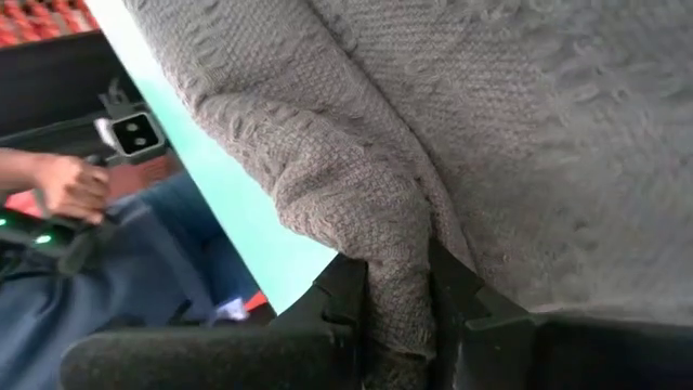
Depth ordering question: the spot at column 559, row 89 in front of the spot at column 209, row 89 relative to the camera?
yes
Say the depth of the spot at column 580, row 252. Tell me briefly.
The spot at column 580, row 252 sits about 9.8 cm away.
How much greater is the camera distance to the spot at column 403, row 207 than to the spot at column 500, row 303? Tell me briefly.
It's 2.4 cm farther away.
